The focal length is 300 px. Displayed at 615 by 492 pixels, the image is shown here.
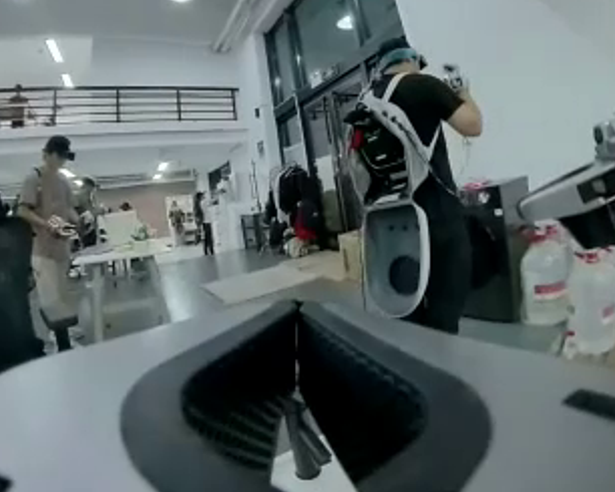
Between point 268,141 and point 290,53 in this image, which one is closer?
point 290,53

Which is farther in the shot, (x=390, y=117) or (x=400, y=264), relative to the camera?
(x=400, y=264)

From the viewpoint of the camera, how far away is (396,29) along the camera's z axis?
2.83 m

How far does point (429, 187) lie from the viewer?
1.14 meters

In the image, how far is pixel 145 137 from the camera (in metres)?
5.05

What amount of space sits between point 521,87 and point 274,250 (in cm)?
446.5

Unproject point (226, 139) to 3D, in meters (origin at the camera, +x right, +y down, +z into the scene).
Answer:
(-1.709, -2.169, 5.878)

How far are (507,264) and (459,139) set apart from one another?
4.240 feet

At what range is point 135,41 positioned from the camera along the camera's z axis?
4.81 meters

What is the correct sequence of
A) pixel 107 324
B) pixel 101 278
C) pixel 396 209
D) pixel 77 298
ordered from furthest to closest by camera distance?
pixel 77 298, pixel 107 324, pixel 101 278, pixel 396 209

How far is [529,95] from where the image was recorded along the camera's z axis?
5.835ft

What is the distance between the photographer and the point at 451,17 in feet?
6.56

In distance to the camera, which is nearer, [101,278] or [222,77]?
[101,278]

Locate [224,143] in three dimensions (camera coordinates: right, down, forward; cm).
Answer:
(-178.6, -212.7, 601.4)

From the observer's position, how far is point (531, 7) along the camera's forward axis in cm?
147.2

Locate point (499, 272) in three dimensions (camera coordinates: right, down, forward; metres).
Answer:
(1.122, 0.201, 1.685)

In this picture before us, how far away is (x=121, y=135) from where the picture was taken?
15.739ft

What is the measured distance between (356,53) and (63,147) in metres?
3.53

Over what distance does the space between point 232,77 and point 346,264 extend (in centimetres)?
513.9

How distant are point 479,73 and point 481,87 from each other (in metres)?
0.12

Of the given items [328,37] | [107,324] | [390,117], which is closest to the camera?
[390,117]

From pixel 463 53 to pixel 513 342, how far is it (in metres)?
2.21

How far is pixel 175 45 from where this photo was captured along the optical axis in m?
5.23
